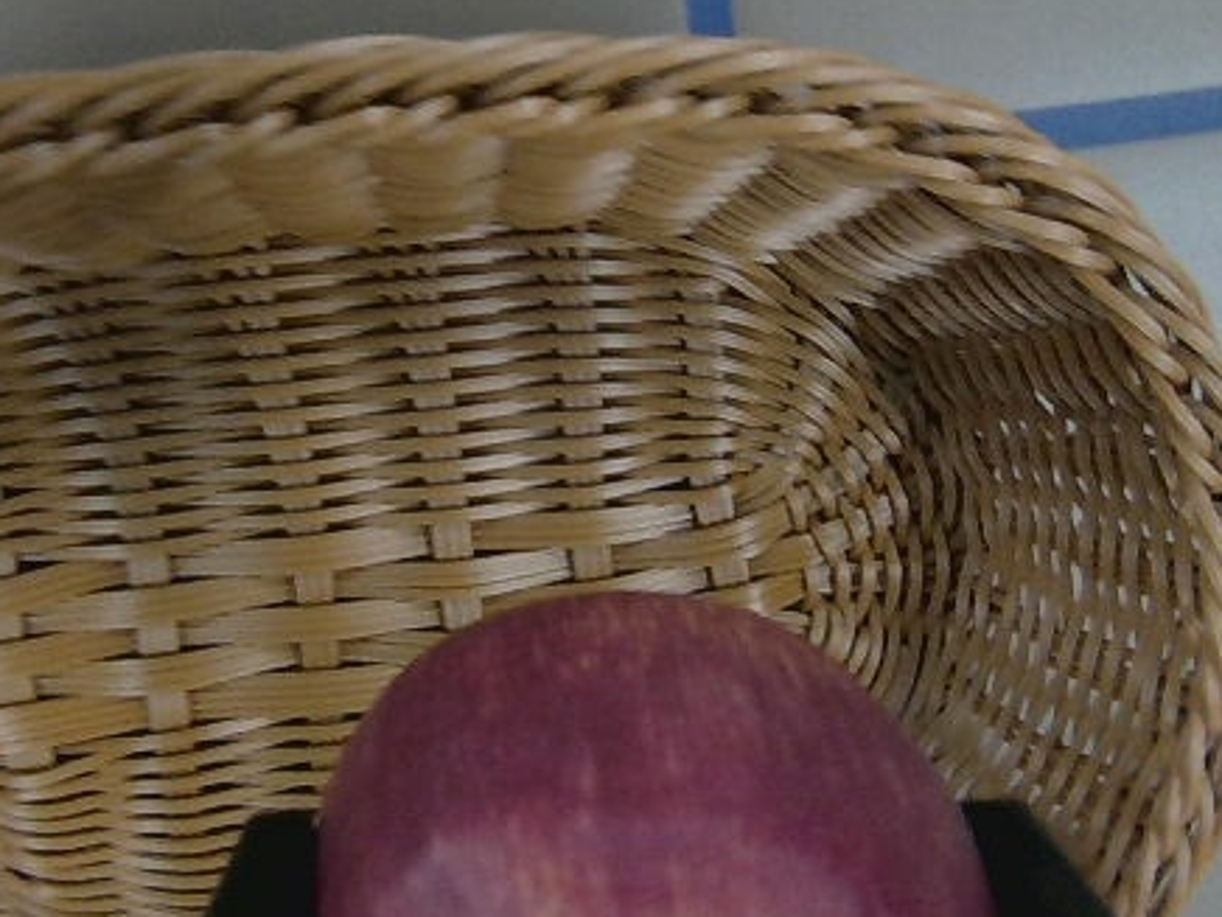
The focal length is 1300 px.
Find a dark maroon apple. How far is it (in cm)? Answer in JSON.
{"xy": [626, 828], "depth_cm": 12.3}
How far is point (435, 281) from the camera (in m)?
0.265
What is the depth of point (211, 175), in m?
0.209
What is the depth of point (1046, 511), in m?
0.265
